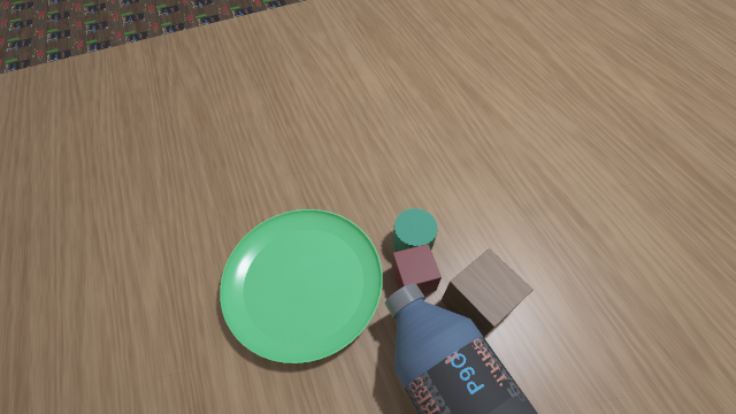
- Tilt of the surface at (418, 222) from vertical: 90°
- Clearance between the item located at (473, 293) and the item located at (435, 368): 7 millimeters
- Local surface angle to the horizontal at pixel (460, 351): 9°
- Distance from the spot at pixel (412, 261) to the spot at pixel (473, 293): 57 millimeters
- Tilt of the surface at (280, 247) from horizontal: 0°
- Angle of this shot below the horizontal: 58°
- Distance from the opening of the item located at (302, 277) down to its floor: 11 millimeters
